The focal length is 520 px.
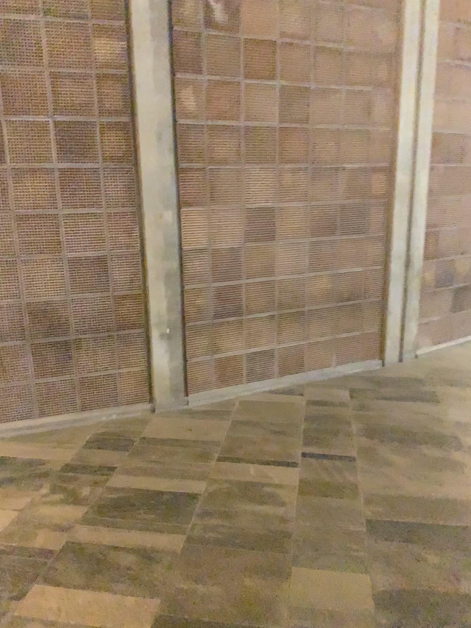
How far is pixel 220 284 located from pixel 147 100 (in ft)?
4.01

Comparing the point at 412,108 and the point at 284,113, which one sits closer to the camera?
the point at 284,113

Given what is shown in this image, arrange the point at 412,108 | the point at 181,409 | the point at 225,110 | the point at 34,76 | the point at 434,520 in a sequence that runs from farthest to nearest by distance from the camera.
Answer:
the point at 412,108 → the point at 181,409 → the point at 225,110 → the point at 34,76 → the point at 434,520

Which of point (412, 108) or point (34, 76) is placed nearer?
point (34, 76)

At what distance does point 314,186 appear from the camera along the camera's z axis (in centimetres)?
364

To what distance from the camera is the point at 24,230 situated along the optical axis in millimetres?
2980

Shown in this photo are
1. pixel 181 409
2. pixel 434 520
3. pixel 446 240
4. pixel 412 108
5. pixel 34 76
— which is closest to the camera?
pixel 434 520

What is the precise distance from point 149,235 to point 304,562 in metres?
2.01

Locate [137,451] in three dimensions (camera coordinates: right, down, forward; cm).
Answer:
(-55, 81, 294)

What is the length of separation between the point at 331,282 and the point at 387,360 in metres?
0.89

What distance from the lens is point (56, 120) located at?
2914 millimetres

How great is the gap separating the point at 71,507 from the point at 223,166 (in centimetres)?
216

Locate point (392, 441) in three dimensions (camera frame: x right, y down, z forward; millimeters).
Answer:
(904, 769, 2982)

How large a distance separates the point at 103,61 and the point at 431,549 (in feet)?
9.64

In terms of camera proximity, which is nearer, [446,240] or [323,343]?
[323,343]

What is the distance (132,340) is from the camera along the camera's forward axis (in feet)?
10.9

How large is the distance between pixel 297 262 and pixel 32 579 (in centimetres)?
251

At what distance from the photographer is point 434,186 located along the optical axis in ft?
13.7

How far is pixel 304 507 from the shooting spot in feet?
7.86

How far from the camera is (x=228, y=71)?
321 cm

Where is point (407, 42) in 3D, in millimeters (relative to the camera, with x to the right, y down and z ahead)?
(1230, -1890, 3711)

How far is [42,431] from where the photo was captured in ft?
10.4

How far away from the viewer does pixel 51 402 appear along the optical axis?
3.25 metres
